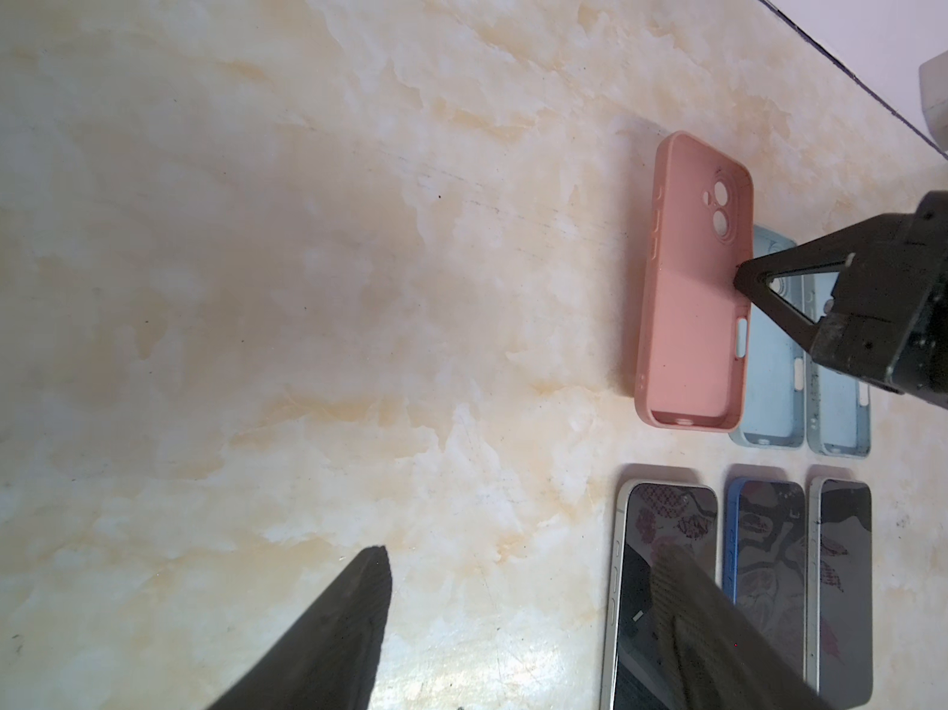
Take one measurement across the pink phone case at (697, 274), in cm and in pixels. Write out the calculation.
Actual size ≈ 15.5 cm
Edge pixels: (686, 428), (708, 145)
Apparent size = √((708 − 686)² + (428 − 145)²) = 284 px
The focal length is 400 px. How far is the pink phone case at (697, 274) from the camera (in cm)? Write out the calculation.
Depth = focal length × actual size ÷ apparent size = 400 × 15.5 ÷ 284 = 21.8 cm
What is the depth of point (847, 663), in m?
0.29
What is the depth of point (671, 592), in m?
0.09
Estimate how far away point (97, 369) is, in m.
0.13
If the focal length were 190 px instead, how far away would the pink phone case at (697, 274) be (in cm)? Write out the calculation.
Depth = focal length × actual size ÷ apparent size = 190 × 15.5 ÷ 284 = 10.4 cm
